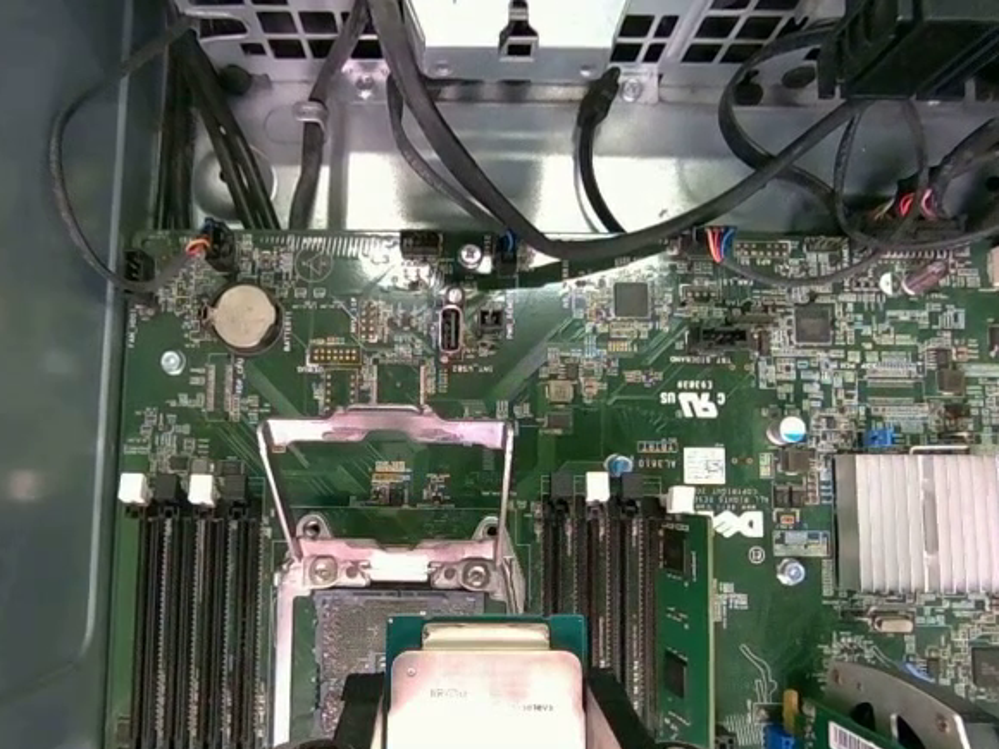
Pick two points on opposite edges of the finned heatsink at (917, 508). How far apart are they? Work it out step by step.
True size ≈ 4.0 cm
Opposite edges: (917, 455), (917, 593)
Size in pixels = 593 − 455 = 138 px
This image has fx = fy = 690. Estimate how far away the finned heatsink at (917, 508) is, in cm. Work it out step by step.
Depth = focal length × true size ÷ size in pixels = 690 × 4.0 ÷ 138 = 20.0 cm
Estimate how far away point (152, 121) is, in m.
0.237
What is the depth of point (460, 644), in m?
0.153
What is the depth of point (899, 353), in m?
0.216
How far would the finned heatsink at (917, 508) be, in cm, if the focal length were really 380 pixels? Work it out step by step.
Depth = focal length × true size ÷ size in pixels = 380 × 4.0 ÷ 138 = 11.0 cm
